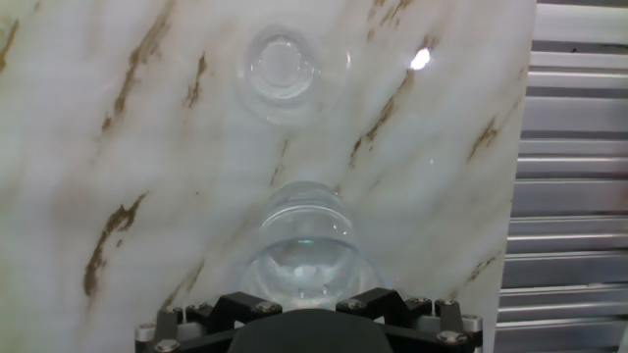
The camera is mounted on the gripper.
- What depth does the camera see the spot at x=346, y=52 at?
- roughly 364 mm
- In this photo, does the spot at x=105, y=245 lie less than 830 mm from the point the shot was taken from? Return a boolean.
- true
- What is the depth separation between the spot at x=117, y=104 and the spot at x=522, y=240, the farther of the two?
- roughly 89 mm
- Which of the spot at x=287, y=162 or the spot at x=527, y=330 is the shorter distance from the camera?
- the spot at x=287, y=162
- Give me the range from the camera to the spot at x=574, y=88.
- roughly 403 mm
